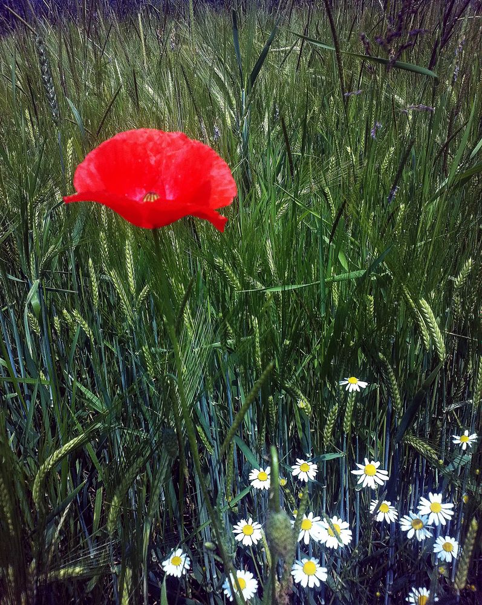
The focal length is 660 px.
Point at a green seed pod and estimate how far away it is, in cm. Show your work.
Pixel: (279, 533)
Edge pixels: (277, 512), (282, 558)
Size in the image = √((282 − 277)² + (558 − 512)²) = 46 px
True size ≈ 1.9 cm
Depth = focal length × true size / size in the image = 660 × 1.9 / 46 = 27.3 cm
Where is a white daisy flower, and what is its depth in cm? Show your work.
Pixel: (371, 474)
Edge pixels: (352, 470), (387, 480)
Size in the image = √((387 − 352)² + (480 − 470)²) = 36 px
True size ≈ 2.5 cm
Depth = focal length × true size / size in the image = 660 × 2.5 / 36 = 45.8 cm
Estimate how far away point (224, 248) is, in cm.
45.0
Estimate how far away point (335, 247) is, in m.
0.462
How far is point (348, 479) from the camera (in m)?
0.467
